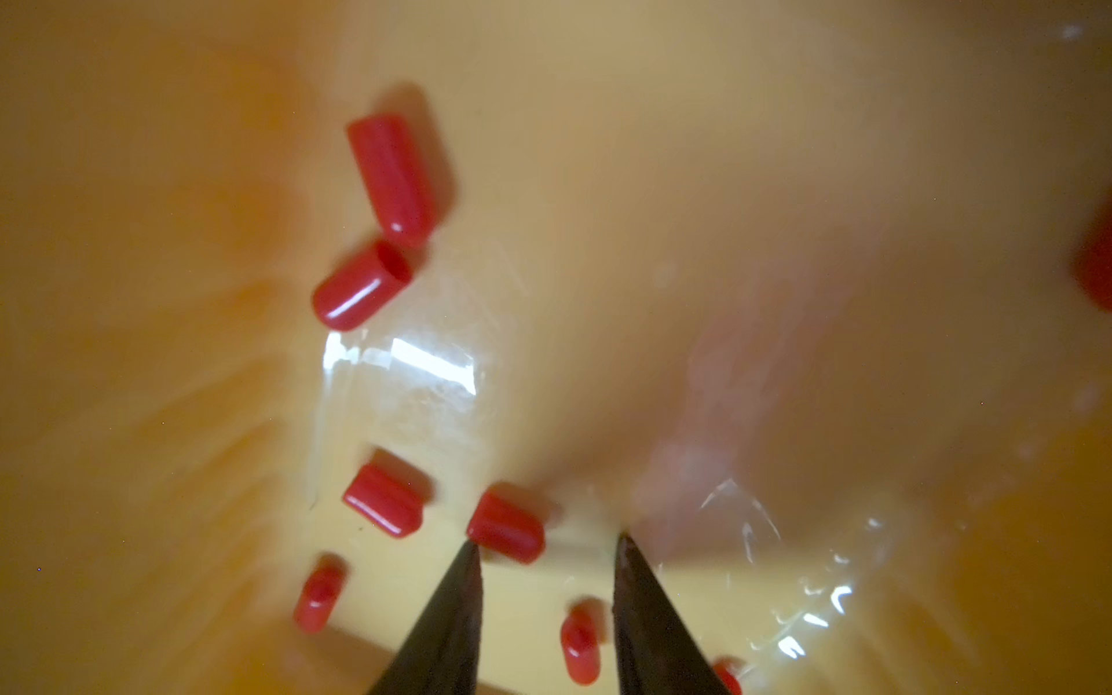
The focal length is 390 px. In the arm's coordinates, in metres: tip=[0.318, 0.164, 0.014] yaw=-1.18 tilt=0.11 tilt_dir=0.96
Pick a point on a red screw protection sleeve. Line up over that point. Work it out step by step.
Red screw protection sleeve: at (507, 529)
Spot straight below the gripper: (548, 549)
Gap right in the picture: about -0.008 m
Gap up in the picture: about 0.011 m
Picture right, in the arm's axes = (cos(yaw), sin(yaw)) = (cos(-1.18), sin(-1.18)) = (0.381, -0.925)
Picture up, in the arm's axes = (-sin(yaw), cos(yaw)) = (0.925, 0.381)
Move = gap right * picture right + gap up * picture up = -0.008 * (0.381, -0.925) + 0.011 * (0.925, 0.381) = (0.007, 0.012) m
Target = tip + move = (0.318, 0.164) + (0.007, 0.012) = (0.325, 0.176) m
Distance to move = sqrt(0.007^2 + 0.012^2) = 0.014 m
Lined up to begin with (within 0.02 m)? 0.014 < 0.02, so yes
